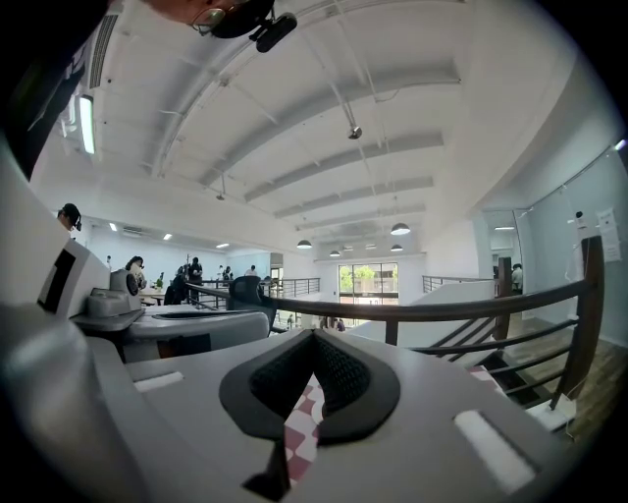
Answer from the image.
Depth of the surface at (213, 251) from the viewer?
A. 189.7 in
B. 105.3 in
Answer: A
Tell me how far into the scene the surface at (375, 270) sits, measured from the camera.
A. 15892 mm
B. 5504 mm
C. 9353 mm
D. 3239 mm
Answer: B
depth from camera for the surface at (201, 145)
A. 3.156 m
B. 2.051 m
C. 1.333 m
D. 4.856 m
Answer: B
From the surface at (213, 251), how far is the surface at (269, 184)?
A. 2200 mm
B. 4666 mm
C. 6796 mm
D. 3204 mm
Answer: D
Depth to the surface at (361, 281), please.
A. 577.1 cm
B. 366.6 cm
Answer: A
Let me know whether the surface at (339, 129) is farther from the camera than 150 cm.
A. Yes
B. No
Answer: A
